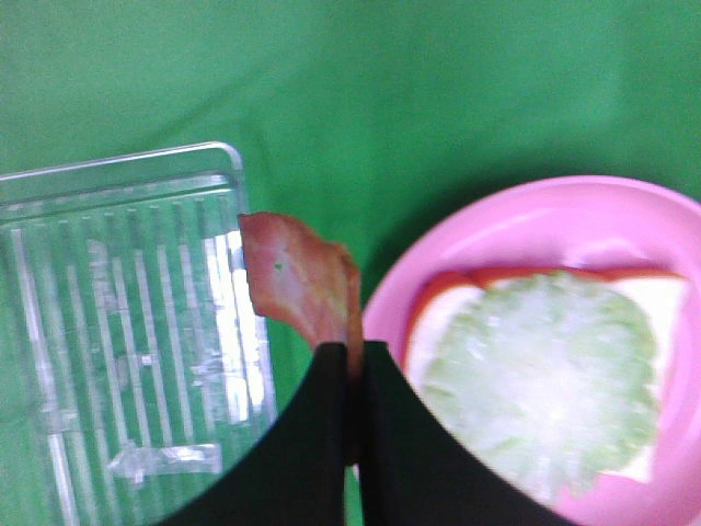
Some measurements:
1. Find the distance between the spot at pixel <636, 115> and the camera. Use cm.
Its depth is about 26.4 centimetres.
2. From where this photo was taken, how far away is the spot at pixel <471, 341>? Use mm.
Estimated at 253 millimetres.
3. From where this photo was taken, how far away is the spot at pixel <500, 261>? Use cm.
Depth: 26.8 centimetres.
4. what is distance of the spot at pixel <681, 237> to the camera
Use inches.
About 10.1 inches.
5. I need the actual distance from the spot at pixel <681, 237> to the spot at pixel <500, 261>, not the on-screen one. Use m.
I get 0.083 metres.
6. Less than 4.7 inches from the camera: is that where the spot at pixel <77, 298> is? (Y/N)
N
